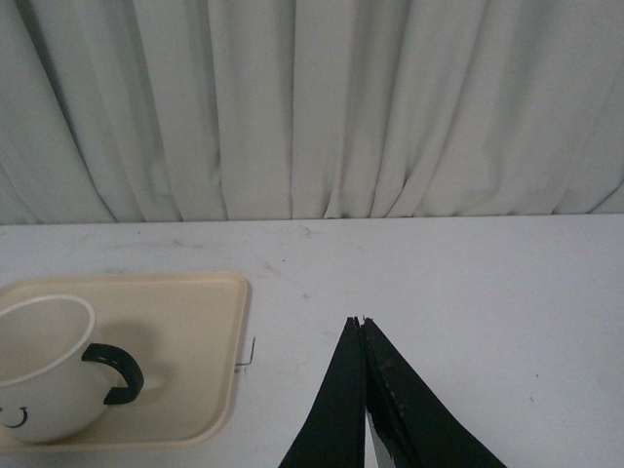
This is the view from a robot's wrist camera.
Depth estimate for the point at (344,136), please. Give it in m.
0.499 metres
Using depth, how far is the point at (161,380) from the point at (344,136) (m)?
0.351 metres
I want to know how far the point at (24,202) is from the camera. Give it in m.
0.575 metres
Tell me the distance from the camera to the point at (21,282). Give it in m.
0.481 metres
